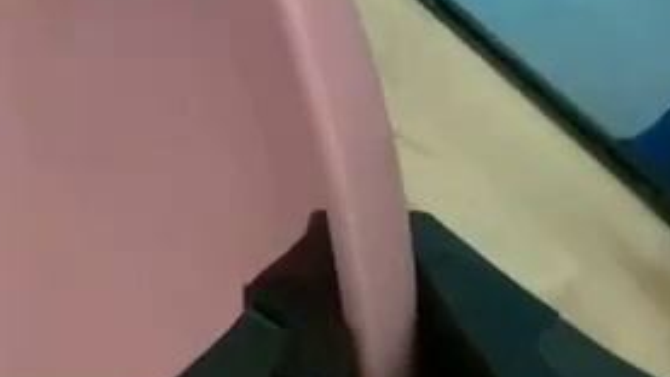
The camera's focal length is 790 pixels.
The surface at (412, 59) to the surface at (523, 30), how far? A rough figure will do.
42 inches

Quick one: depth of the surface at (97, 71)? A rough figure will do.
6 inches

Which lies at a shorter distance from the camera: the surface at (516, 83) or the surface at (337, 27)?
The surface at (337, 27)

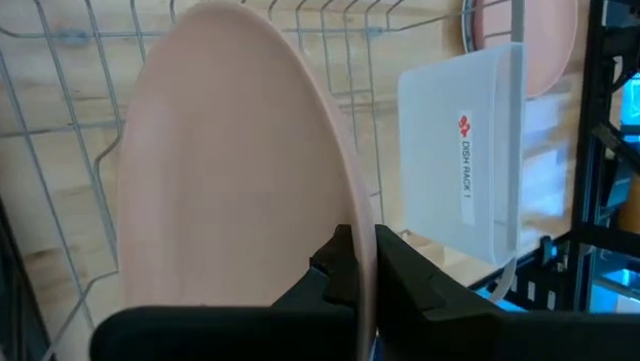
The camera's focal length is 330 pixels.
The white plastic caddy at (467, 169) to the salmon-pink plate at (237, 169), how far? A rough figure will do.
10 inches

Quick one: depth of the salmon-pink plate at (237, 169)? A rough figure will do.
6 inches

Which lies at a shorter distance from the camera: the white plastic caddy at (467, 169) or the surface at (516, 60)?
The surface at (516, 60)

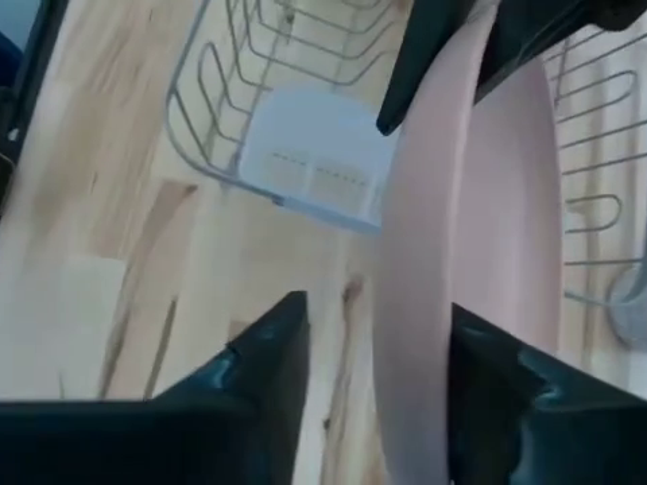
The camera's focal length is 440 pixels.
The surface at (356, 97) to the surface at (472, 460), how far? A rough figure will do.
15 inches

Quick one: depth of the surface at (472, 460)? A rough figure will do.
3 inches

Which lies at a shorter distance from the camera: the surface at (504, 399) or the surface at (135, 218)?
The surface at (504, 399)

